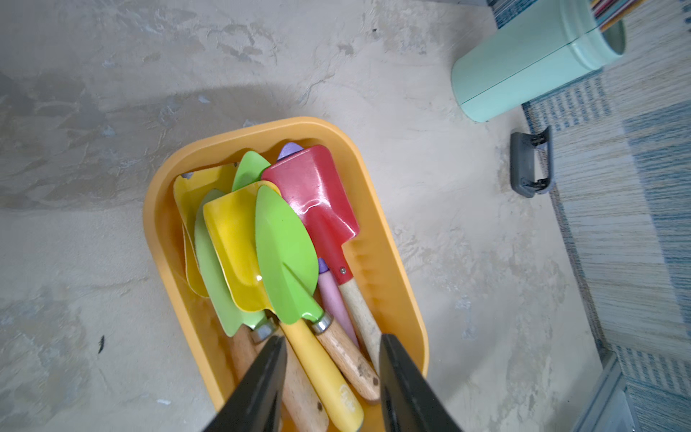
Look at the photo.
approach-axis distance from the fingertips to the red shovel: 13.6cm.
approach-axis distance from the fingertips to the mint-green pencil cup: 26.2cm.
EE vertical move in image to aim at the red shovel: Up.
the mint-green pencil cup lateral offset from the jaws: Right 24.8cm.
